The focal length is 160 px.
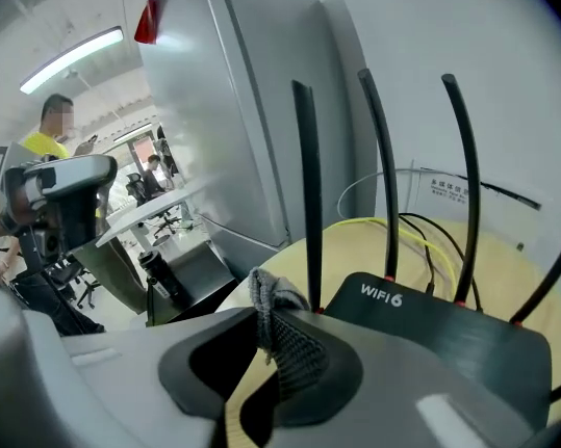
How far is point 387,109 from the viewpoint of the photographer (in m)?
0.278

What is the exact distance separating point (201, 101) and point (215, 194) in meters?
0.229

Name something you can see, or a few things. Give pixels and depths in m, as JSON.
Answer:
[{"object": "grey knitted cloth", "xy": [264, 294], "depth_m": 0.099}]

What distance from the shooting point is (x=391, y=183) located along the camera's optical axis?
10.6 centimetres

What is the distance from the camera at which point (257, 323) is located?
0.305ft

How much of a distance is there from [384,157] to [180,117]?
0.452 m

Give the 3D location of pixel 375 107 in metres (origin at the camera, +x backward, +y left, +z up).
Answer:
(-0.086, -0.065, 0.080)

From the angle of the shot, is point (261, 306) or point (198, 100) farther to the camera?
point (198, 100)

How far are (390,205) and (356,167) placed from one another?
1.913ft

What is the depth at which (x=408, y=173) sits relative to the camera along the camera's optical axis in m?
0.311

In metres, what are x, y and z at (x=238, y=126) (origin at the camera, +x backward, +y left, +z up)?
(-0.219, 0.063, 0.154)

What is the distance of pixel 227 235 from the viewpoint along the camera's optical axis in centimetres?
48.3

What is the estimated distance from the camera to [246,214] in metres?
0.346

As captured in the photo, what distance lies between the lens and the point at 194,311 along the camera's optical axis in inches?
17.76

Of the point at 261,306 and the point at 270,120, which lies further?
the point at 270,120

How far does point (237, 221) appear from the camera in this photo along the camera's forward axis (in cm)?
39.0

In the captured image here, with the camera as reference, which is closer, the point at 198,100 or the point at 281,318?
the point at 281,318

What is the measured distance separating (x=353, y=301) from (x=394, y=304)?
0.038 meters
